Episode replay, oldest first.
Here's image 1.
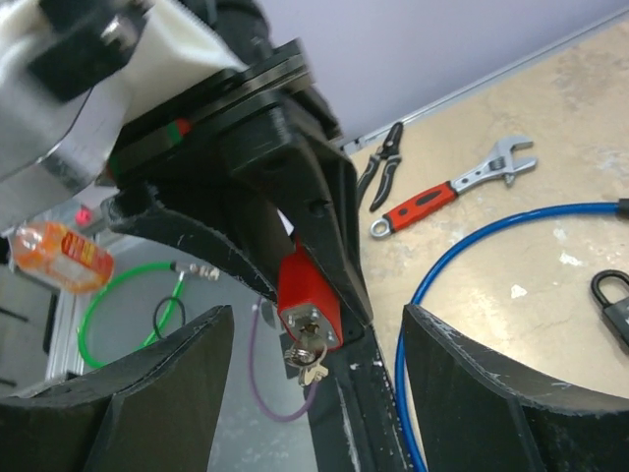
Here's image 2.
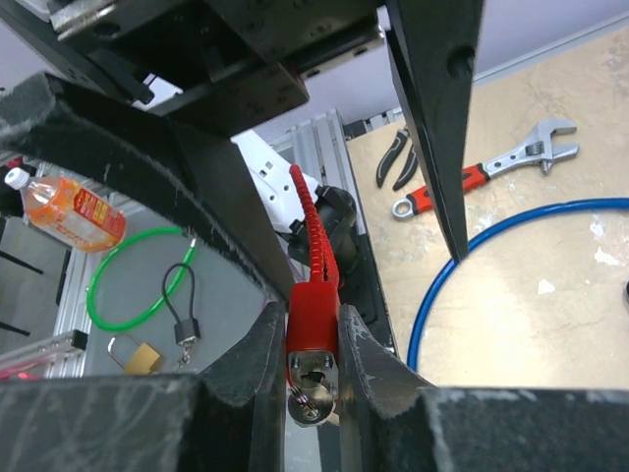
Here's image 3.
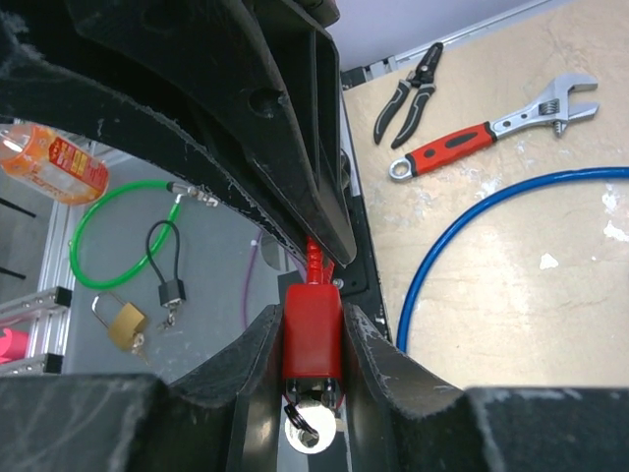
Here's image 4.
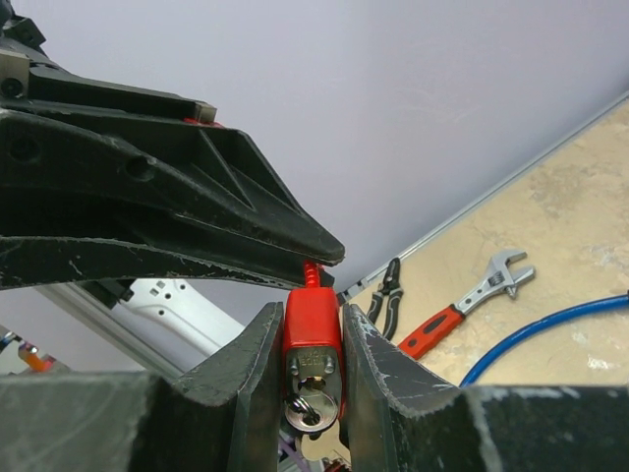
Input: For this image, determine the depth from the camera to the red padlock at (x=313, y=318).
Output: Somewhere near 0.131 m.
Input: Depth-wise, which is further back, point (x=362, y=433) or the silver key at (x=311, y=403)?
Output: The more distant is the silver key at (x=311, y=403).
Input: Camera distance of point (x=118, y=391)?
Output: It's 0.033 m away.
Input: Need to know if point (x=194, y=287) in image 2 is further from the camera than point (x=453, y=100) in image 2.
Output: Yes
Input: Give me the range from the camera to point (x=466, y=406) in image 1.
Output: Point (x=466, y=406) in image 1 sits about 0.074 m away.
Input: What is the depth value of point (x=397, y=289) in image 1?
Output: About 0.570 m.
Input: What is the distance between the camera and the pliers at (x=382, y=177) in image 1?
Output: Close to 0.669 m.
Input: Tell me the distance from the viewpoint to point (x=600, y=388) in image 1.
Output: About 0.420 m from the camera.
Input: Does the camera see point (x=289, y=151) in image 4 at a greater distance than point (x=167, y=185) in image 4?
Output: Yes
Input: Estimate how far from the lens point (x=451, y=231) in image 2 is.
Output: It's about 0.149 m away.
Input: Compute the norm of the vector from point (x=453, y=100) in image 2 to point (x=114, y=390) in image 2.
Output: Around 0.112 m, point to point.
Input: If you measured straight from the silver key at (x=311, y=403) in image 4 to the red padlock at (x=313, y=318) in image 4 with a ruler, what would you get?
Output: 0.024 m
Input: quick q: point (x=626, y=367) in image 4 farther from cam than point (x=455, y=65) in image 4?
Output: No
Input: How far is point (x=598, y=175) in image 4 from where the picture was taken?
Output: 0.624 m from the camera.
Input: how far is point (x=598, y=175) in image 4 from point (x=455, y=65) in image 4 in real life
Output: Roughly 0.273 m.
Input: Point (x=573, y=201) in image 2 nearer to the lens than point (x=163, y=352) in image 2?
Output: Yes
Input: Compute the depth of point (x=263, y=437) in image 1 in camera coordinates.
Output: Roughly 0.536 m.
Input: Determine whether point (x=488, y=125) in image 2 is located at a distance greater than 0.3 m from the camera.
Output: Yes
